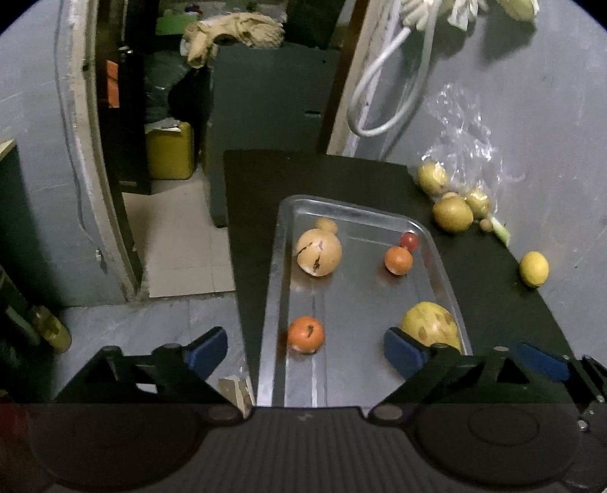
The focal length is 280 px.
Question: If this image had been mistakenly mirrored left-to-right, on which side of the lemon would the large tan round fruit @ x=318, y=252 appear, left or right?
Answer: Right.

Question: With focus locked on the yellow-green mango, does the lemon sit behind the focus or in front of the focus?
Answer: Behind the focus.

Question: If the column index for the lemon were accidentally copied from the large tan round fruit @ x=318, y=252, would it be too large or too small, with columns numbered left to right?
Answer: Too small.

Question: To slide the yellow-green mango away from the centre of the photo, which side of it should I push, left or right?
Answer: Left.

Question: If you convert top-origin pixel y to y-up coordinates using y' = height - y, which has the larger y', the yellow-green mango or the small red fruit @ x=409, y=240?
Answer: The small red fruit.

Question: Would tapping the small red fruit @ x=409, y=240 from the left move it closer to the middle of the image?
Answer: No.

